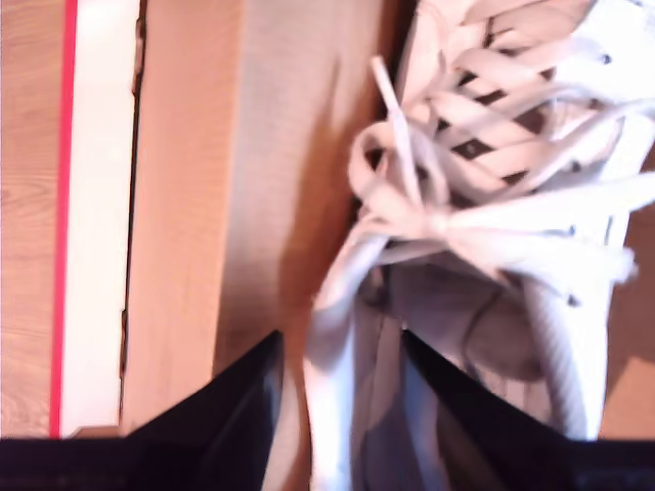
Tell me the distance from the viewpoint to point [101, 303].
(A) 494 mm (B) 305 mm

(B) 305 mm

Is point [618, 371] or is point [453, 197] the farther one from the camera?
(A) point [618, 371] (B) point [453, 197]

(A) point [618, 371]

From where this photo was taken, how far away is point [26, 158]?
(A) 696 mm (B) 376 mm

(B) 376 mm

Find the distance between point [26, 158] and point [453, 197].
(A) 215 mm (B) 120 mm (C) 383 mm (D) 68 mm

(C) 383 mm

Report the point-to-point distance between point [101, 303] and point [32, 281].
(A) 112 mm (B) 403 mm (C) 213 mm (D) 763 mm

(A) 112 mm

Please report the distance between the lens and point [49, 70].
(A) 359 mm (B) 1015 mm (C) 1706 mm (D) 604 mm

(A) 359 mm

